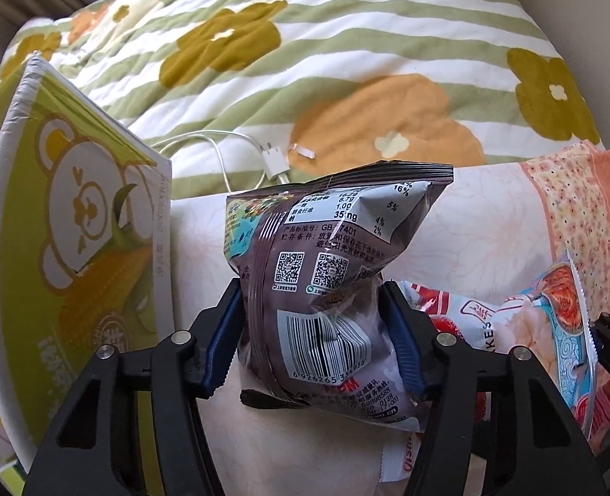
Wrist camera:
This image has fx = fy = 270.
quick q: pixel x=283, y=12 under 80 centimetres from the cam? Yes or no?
yes
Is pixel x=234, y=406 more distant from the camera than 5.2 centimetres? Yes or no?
yes
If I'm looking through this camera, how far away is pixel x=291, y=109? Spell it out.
thirty-two centimetres
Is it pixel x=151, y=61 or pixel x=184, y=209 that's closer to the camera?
pixel x=184, y=209
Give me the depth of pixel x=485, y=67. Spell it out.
thirty-two centimetres
